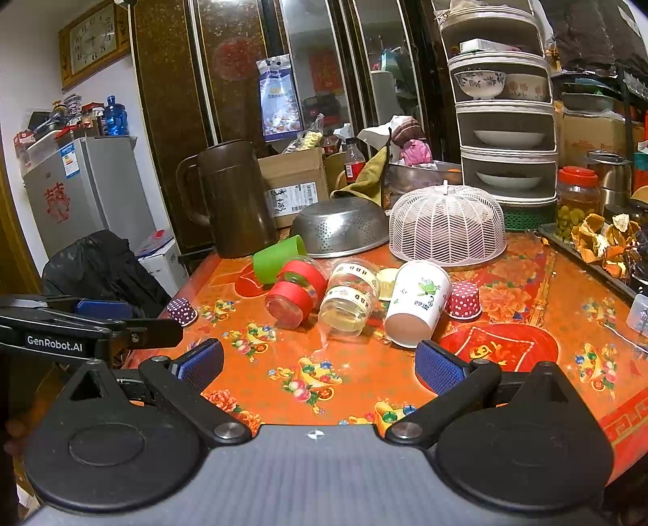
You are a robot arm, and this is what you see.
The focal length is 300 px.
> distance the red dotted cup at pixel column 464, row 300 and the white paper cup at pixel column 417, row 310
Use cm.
Approx. 8 cm
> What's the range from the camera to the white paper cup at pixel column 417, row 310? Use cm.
Approx. 28 cm
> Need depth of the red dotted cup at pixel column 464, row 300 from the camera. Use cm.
Approx. 32 cm
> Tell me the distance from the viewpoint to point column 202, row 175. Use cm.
Approx. 63 cm
